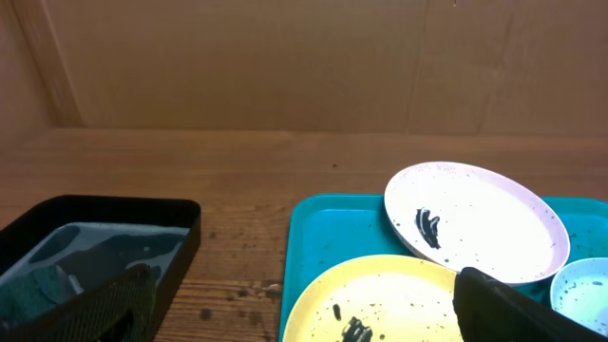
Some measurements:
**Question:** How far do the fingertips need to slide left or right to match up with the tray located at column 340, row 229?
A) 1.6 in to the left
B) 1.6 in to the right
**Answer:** B

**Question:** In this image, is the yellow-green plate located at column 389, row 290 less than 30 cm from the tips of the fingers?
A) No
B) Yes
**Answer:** B

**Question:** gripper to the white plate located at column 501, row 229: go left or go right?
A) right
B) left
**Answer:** A

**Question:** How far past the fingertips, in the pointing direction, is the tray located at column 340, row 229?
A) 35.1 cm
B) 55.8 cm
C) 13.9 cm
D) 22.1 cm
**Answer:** D

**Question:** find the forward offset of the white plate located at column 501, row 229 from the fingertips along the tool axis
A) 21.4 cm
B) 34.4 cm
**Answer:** A

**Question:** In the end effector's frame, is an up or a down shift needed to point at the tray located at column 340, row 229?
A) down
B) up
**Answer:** A

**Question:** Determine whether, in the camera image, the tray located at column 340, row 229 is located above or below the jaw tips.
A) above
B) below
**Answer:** A

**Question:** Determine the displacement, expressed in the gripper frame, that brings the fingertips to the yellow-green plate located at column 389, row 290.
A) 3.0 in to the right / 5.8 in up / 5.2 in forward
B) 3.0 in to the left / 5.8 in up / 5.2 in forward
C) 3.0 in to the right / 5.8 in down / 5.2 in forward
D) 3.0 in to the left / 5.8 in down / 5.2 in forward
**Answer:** C

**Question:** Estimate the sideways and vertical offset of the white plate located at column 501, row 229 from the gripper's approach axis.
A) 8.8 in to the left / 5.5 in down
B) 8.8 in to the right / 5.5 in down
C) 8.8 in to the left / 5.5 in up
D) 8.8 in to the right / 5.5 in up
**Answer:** B

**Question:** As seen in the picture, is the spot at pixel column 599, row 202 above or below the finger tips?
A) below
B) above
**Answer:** B

